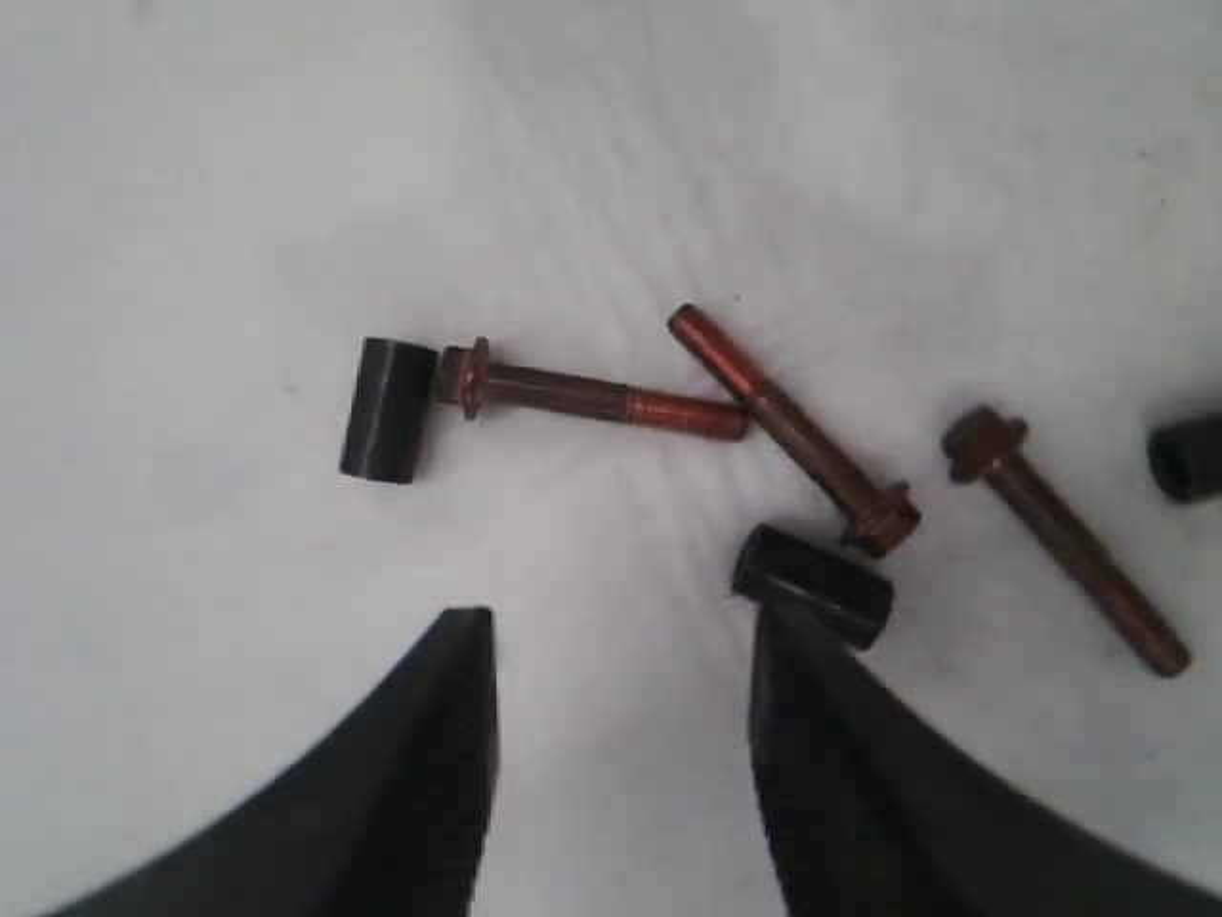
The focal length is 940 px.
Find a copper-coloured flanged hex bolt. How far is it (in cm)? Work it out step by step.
Location: (982, 444)
Edge pixels: (957, 421), (1161, 616)
Apparent span = √((1161 - 957)² + (616 - 421)²) = 282 px
True span ≈ 6.5 cm
Distance from the camera = focal length × true span / apparent span = 940 × 6.5 / 282 = 21.7 cm
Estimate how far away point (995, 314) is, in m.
0.224
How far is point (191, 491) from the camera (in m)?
0.237
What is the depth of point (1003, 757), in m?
0.225
